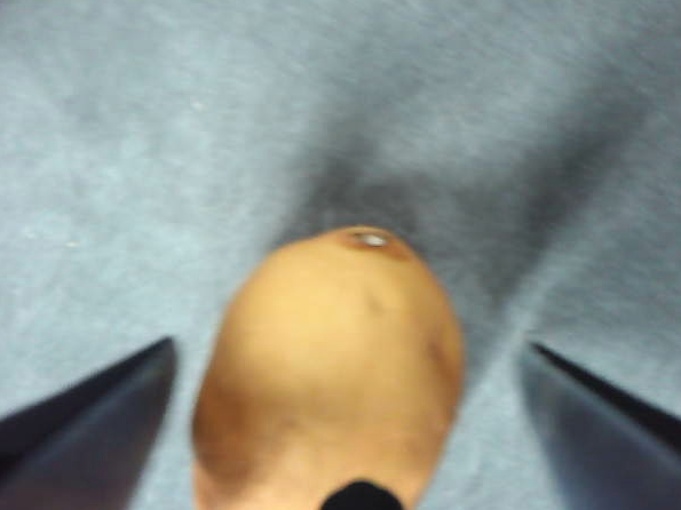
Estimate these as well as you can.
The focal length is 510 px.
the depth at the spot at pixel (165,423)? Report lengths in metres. 0.119
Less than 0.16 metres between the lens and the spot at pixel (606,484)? yes
